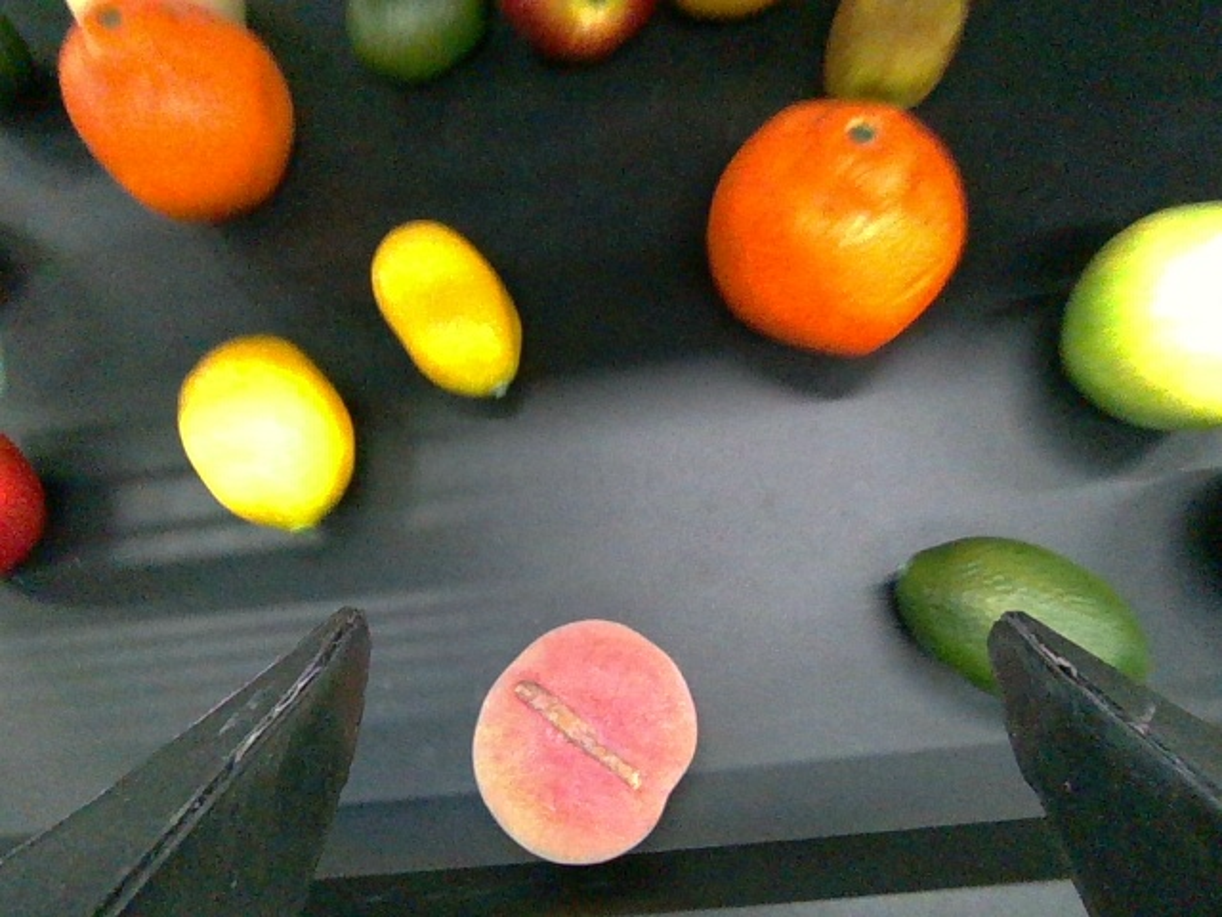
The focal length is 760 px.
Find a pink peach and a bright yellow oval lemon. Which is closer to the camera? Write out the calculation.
Pink peach: at (583, 738), depth ~ 25.1 cm
Bright yellow oval lemon: at (264, 430), depth ~ 28.4 cm
Comparison: 25.1 < 28.4
Answer: pink peach
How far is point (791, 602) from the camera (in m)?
0.287
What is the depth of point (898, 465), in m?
0.296
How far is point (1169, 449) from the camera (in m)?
0.284
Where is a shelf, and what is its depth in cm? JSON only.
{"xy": [745, 518], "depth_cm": 29.9}
